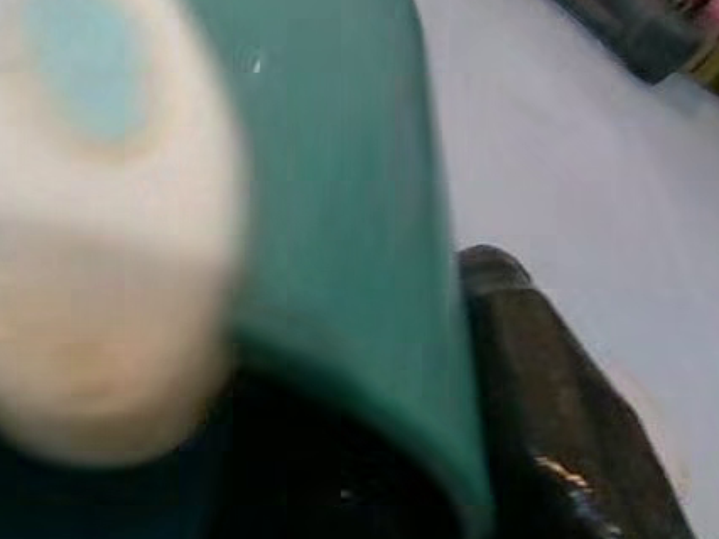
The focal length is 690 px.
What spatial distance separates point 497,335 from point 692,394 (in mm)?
174

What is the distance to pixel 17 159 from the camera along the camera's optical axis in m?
0.063

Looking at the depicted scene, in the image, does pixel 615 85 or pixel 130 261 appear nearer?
pixel 130 261

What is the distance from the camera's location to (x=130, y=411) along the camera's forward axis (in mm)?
62

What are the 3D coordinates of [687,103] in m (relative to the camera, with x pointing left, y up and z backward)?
(-0.205, 0.103, -0.415)

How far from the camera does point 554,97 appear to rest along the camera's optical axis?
1.052 ft

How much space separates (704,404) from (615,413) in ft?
0.567

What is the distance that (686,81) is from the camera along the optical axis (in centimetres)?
44.8

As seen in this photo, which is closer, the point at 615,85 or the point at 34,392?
the point at 34,392

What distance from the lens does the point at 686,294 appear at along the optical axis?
0.829 feet

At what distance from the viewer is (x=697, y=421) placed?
20.3cm

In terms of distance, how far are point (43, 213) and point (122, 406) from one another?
0.060ft

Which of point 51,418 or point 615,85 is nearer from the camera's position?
point 51,418

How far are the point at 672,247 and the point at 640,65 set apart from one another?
0.179 metres

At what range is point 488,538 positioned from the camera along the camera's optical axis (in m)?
0.061

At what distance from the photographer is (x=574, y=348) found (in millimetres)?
68

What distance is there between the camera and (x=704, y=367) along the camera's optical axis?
22.4cm

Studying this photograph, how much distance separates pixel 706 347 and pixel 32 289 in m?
0.230

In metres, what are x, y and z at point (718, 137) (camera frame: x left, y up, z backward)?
(-0.216, 0.079, -0.399)

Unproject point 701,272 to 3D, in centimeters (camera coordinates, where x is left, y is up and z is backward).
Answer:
(-13.9, -0.1, -27.1)
